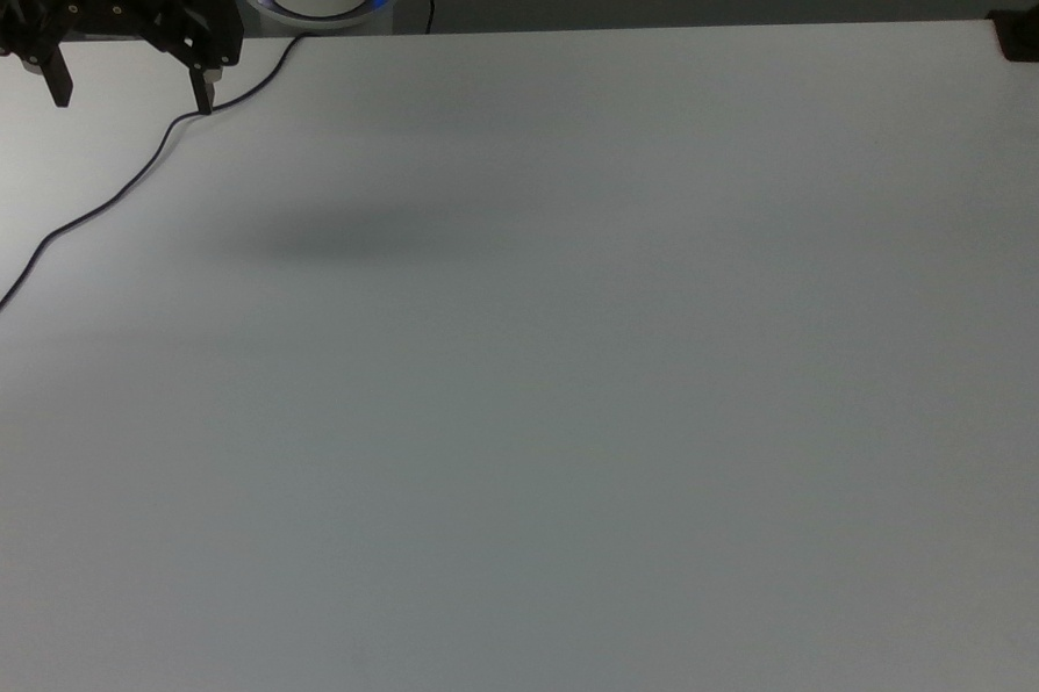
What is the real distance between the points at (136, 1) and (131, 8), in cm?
0.6
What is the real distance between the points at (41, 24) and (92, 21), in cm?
3.1
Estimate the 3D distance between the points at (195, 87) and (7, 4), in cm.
11.5
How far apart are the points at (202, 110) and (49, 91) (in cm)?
9.6
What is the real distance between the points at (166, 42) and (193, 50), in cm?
1.8
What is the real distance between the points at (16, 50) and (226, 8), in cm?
13.7
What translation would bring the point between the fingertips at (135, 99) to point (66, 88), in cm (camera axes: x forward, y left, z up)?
-0.3, 4.3, 0.6
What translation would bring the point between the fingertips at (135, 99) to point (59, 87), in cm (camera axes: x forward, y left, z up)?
-1.5, 4.4, 0.3
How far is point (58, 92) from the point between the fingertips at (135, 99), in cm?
4.7
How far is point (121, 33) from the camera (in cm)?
60.8
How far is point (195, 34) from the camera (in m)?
0.63
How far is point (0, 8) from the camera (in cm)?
59.7
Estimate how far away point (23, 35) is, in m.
0.62
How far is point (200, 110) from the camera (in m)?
0.66
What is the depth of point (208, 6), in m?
0.58
